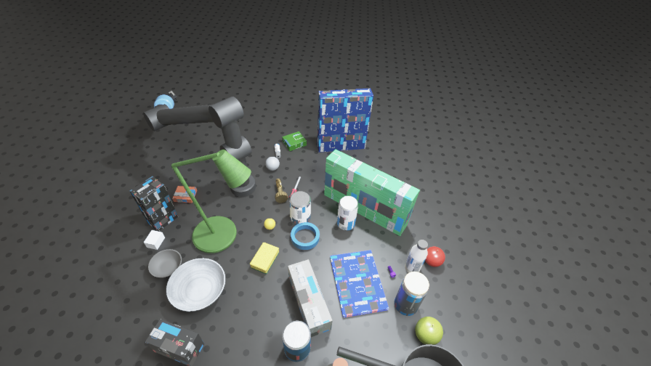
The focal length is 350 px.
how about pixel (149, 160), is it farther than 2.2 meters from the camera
No.
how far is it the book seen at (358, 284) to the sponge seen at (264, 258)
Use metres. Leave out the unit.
0.31
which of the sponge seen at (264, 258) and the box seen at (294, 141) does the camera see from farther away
box
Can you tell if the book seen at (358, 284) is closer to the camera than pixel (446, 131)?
Yes.
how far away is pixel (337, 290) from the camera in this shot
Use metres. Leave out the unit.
1.11
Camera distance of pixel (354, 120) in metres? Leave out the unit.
1.45
